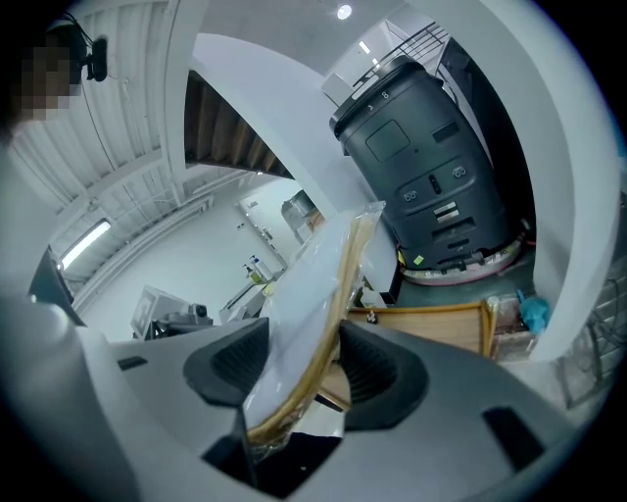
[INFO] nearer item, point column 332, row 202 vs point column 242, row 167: Point column 332, row 202
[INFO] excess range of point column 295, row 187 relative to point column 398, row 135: 3.74 m
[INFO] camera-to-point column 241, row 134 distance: 1.54 m
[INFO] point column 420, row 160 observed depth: 0.45 m
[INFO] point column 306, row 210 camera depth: 1.95 m
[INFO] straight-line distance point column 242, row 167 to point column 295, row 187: 2.28 m
